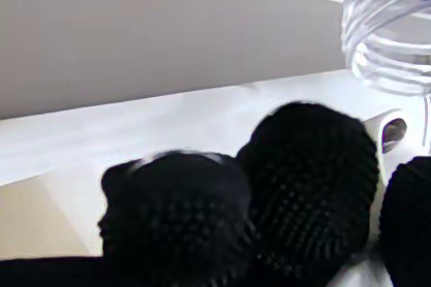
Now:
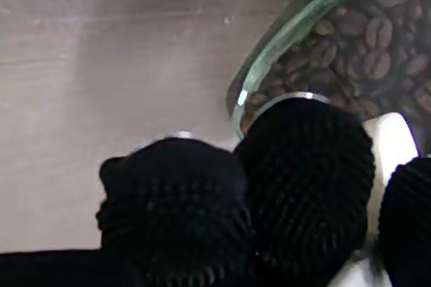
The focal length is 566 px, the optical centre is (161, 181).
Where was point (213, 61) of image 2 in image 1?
out of view
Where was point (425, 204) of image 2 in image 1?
on the gripper
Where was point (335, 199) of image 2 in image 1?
on the gripper
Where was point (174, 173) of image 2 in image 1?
on the gripper
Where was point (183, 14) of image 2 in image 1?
out of view
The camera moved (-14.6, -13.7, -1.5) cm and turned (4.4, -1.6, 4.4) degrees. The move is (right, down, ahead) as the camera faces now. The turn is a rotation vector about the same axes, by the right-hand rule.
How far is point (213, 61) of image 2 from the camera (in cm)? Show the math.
Match in image 1: out of view, so can't triangulate
Estimated depth ≈ 19.8 cm
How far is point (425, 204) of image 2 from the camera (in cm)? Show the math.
Match in image 1: it moves with the camera, so can't triangulate
Estimated depth ≈ 8.0 cm
